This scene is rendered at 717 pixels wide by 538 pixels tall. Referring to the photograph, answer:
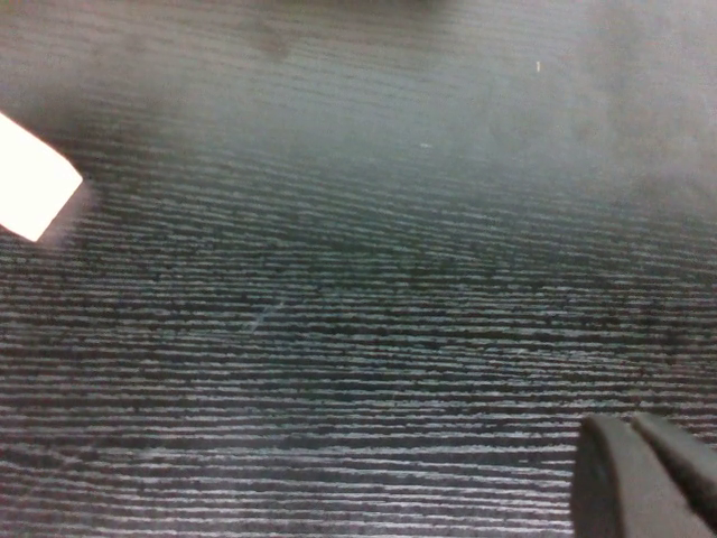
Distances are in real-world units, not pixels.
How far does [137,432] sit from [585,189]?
257mm

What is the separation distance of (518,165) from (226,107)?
15.3cm

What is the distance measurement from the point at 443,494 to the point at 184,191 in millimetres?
189

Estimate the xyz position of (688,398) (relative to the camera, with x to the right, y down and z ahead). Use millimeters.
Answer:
(178, 61, 367)

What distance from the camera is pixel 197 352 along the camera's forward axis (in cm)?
31.0

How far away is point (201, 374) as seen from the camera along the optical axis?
309 millimetres

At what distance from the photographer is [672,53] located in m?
0.391

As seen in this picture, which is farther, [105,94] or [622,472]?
[105,94]

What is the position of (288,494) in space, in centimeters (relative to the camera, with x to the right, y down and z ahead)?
(-3.1, 9.6, 31.2)

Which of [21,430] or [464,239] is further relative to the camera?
[464,239]

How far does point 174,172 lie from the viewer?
0.317 metres

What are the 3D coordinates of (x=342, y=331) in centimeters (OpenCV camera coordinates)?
(-0.7, 2.3, 32.6)

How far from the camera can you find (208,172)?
1.054ft

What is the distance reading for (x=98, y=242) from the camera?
0.307 meters

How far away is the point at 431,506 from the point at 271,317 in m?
0.118

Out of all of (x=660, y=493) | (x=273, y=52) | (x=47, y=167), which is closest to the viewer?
(x=660, y=493)

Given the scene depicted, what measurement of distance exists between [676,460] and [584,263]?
0.912 feet

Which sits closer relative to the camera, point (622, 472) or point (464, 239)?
point (622, 472)

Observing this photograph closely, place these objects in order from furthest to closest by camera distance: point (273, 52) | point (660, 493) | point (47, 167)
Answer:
point (273, 52) > point (47, 167) > point (660, 493)

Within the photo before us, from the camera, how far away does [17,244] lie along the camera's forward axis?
0.299 meters

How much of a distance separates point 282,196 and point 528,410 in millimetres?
163

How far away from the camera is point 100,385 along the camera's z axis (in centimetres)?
30.0

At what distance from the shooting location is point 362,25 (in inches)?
13.74
